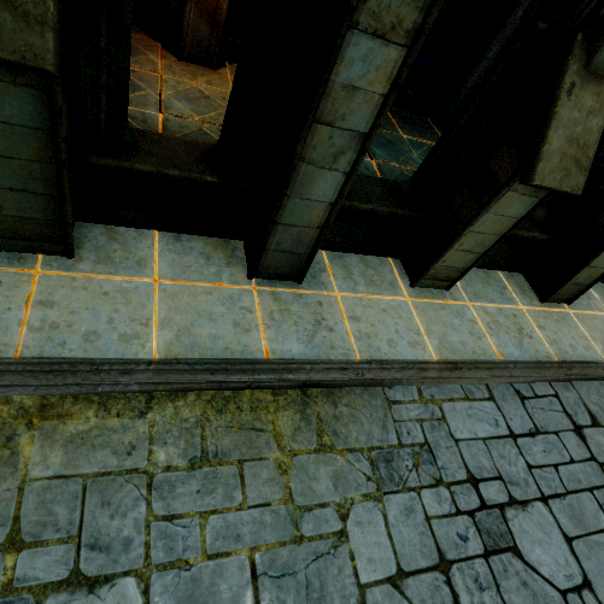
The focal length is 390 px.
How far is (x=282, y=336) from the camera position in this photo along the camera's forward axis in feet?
14.0

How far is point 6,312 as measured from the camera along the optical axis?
3.22 m

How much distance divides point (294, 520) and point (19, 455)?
237cm

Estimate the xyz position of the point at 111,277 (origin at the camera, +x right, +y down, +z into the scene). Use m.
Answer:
(-1.99, -0.25, 3.84)

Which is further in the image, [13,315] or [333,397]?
[333,397]

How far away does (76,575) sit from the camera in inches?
105

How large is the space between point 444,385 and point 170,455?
3.51m

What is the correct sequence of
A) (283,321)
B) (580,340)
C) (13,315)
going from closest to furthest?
(13,315)
(283,321)
(580,340)

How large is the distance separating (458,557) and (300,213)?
12.2 feet

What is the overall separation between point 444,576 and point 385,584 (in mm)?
638

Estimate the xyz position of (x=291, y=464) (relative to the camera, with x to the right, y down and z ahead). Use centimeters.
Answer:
(-12, 157, 376)

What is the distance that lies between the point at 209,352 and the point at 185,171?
189 centimetres

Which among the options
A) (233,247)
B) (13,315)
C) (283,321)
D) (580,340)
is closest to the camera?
(13,315)

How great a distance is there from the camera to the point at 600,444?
223 inches

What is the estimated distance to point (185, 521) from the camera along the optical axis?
10.3 ft

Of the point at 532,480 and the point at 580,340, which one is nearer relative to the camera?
the point at 532,480

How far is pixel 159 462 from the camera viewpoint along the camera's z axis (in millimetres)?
3310

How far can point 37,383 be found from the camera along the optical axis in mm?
3191

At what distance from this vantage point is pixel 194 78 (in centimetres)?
579

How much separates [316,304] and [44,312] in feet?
9.49

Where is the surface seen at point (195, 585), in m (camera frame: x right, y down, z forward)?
(-0.82, 2.16, 2.92)

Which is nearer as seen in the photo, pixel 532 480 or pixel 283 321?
pixel 283 321

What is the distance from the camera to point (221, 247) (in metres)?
4.70
